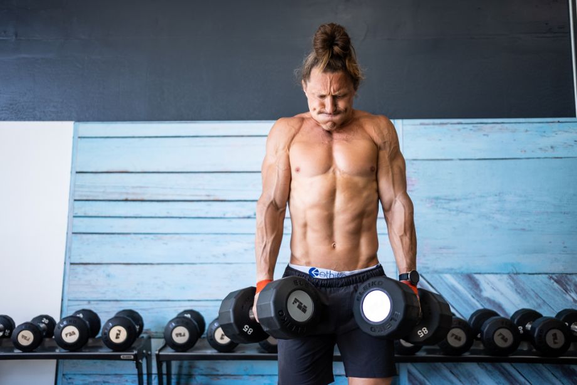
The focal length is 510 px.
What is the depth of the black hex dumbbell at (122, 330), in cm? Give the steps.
Opposite edges: (137, 311), (108, 348)
Physical span ≈ 23.8 cm
Apparent span = √((137 - 108)² + (348 - 311)²) = 47 px
Distance from the camera = focal length · physical span / apparent span = 510 · 23.8 / 47 = 258.3 cm
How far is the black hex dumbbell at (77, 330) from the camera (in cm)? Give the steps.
Opposite edges: (57, 345), (96, 312)
Physical span ≈ 25.9 cm
Apparent span = √((96 - 57)² + (345 - 312)²) = 51 px
Distance from the camera = focal length · physical span / apparent span = 510 · 25.9 / 51 = 259.0 cm
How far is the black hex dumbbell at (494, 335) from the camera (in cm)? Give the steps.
Opposite edges: (481, 309), (510, 354)
Physical span ≈ 26.8 cm
Apparent span = √((510 - 481)² + (354 - 309)²) = 54 px
Distance from the camera = focal length · physical span / apparent span = 510 · 26.8 / 54 = 253.1 cm
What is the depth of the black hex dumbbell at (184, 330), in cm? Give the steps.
Opposite edges: (198, 311), (170, 348)
Physical span ≈ 23.7 cm
Apparent span = √((198 - 170)² + (348 - 311)²) = 46 px
Distance from the camera = focal length · physical span / apparent span = 510 · 23.7 / 46 = 262.8 cm
